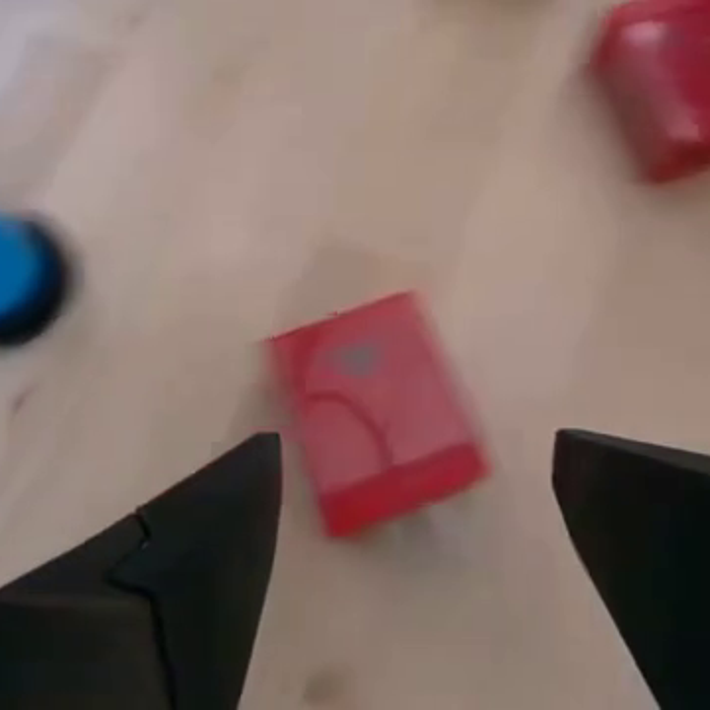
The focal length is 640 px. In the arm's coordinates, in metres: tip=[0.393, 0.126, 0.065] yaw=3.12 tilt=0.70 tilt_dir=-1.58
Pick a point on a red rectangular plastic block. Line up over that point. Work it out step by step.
Red rectangular plastic block: at (389, 440)
Going straight down, the gripper lands at: (411, 498)
Gap right in the image ≈ -0.005 m
Gap up in the image ≈ 0.013 m
Image right, in the arm's axes = (cos(yaw), sin(yaw)) = (cos(3.12), sin(3.12)) = (-1.000, 0.022)
Image up, in the arm's axes = (-sin(yaw), cos(yaw)) = (-0.022, -1.000)
Move = gap right × image right + gap up × image up = -0.005 × (-1.000, 0.022) + 0.013 × (-0.022, -1.000) = (0.005, -0.013) m
Target = tip + move = (0.393, 0.126) + (0.005, -0.013) = (0.398, 0.113) m
Distance to move = √(0.005² + (-0.013)²) = 0.014 m
Lined up before moving (within 0.02 m)? 0.014 < 0.02, so yes
